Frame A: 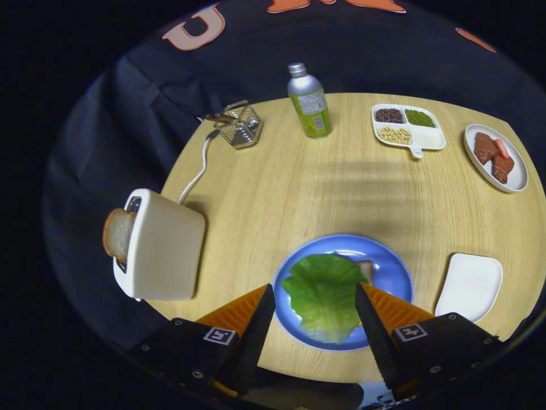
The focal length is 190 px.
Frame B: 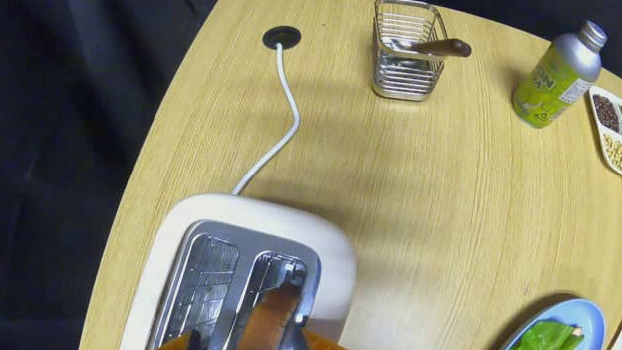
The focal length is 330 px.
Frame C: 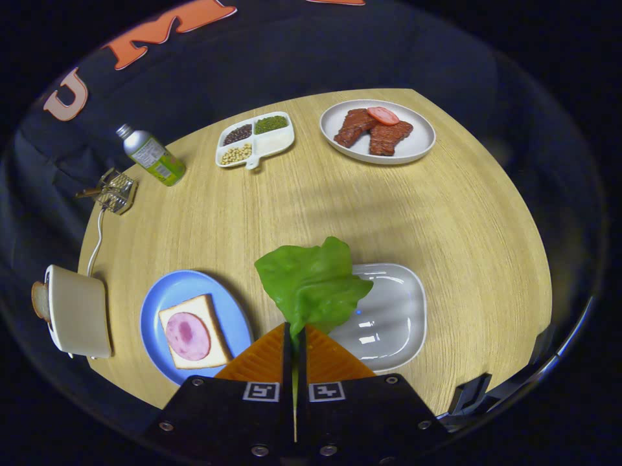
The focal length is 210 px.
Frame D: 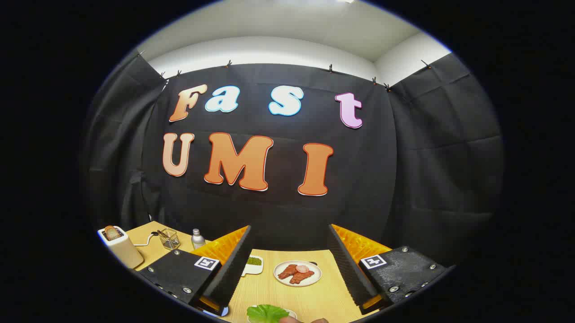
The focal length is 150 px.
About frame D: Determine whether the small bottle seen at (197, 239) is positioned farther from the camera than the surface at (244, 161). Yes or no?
no

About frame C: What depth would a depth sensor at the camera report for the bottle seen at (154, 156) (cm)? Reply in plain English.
Roughly 30.1 cm from the viewpoint.

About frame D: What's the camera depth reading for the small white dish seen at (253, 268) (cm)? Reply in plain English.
That's 46.4 cm.

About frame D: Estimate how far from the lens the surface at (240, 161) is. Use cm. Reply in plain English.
Close to 71.1 cm.

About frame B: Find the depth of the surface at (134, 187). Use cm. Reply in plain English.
Close to 40.1 cm.

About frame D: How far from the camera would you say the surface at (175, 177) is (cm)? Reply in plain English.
The camera is 68.6 cm from the surface at (175, 177).

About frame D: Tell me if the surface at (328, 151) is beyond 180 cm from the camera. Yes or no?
no

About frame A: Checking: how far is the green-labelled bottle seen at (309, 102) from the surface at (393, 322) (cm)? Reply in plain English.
35.9 cm or so.

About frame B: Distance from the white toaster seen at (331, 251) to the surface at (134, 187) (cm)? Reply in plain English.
Just about 34.0 cm.

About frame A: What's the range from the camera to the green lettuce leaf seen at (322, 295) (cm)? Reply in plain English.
Around 22.0 cm.

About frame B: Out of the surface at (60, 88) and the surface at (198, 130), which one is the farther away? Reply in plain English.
I'd go with the surface at (60, 88).

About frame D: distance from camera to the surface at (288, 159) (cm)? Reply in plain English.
Somewhere near 72.7 cm.

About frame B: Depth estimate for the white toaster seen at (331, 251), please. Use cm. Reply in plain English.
17.5 cm or so.

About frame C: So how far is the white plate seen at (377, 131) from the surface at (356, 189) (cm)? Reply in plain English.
That's roughly 14.1 cm.

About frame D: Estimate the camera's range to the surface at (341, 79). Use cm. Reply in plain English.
Maybe 78.3 cm.

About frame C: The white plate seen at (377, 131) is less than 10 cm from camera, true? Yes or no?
no

